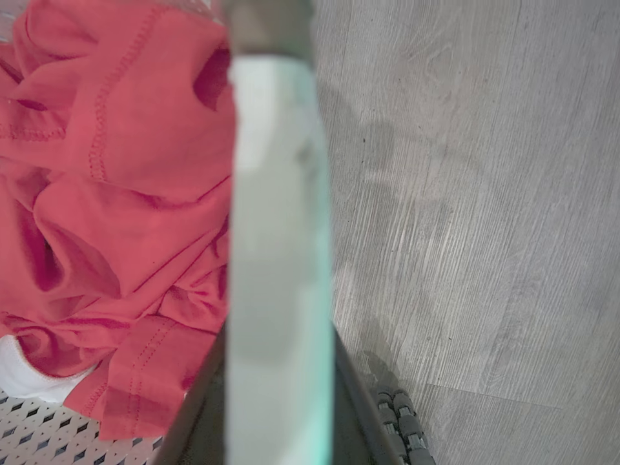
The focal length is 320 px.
(1) How far away does the spot at pixel <601, 227> sit from the point where this was shot (cm)? Use a full sentence.
Solution: The distance from the camera to the spot at pixel <601, 227> comes out to 42.0 cm.
(2) How far is the spot at pixel <130, 317> from me, looking through this camera (cm)? Use a full sentence.
Solution: As far as I can tell, the spot at pixel <130, 317> is 17.2 cm from the camera.
(3) So how far away from us is the spot at pixel <589, 108> in this picture (cm)? Tell me briefly.
Solution: The depth of the spot at pixel <589, 108> is 42.2 cm.
(4) Estimate the camera's range to the spot at pixel <179, 268>. Use cm. Use a full sentence.
Solution: The z-distance from the camera to the spot at pixel <179, 268> is 16.1 cm.
(5) From the camera's point of view, is the spot at pixel <29, 253> more than 9.5 cm away?
Solution: yes
(6) I need the actual distance from the spot at pixel <601, 227> to the spot at pixel <433, 194>, not the on-screen one. Use cm. Use a full sentence.
Solution: Between the spot at pixel <601, 227> and the spot at pixel <433, 194>, the distance is 20.2 cm.
(7) I'd like the distance from the camera to the spot at pixel <42, 348>. Use cm. Use a full sentence.
Solution: The spot at pixel <42, 348> has a depth from the camera of 17.2 cm.
